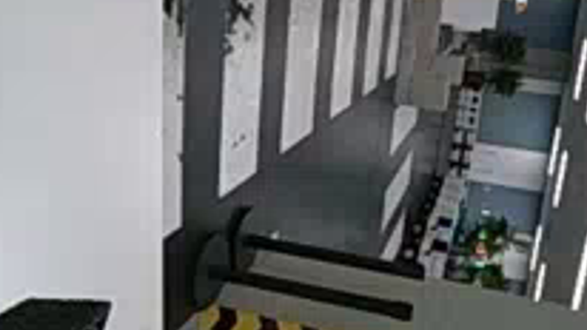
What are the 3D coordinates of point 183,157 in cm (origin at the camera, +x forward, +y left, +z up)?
(233.9, 40.4, 2.9)

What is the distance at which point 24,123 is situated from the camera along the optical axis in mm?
479

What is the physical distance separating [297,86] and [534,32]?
37.921 feet

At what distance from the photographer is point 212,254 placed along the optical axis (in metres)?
2.66

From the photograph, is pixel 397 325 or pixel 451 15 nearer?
pixel 397 325

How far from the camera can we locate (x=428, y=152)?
35.983 feet

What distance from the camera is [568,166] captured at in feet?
36.61

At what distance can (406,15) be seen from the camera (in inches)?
253.42

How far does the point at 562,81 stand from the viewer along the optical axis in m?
13.37

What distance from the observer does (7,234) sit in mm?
483

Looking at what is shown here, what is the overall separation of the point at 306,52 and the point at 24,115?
10.146 ft

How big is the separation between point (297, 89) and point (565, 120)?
10.85 m

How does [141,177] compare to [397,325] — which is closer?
[141,177]

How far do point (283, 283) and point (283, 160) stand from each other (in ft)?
3.30

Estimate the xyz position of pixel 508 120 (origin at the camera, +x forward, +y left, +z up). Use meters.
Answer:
(13.956, -4.979, 1.025)

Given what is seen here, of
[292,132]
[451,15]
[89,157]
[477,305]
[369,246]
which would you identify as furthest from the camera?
[451,15]

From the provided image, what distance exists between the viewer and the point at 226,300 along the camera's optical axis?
9.190 feet

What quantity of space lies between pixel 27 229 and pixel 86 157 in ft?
0.27

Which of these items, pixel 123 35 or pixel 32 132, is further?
pixel 123 35

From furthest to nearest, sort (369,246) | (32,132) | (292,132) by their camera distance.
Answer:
(369,246) > (292,132) > (32,132)

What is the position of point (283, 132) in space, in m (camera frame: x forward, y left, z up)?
(3.348, 0.048, 0.180)

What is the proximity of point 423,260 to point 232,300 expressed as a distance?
677.8 centimetres

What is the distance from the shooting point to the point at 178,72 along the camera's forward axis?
2.19 m
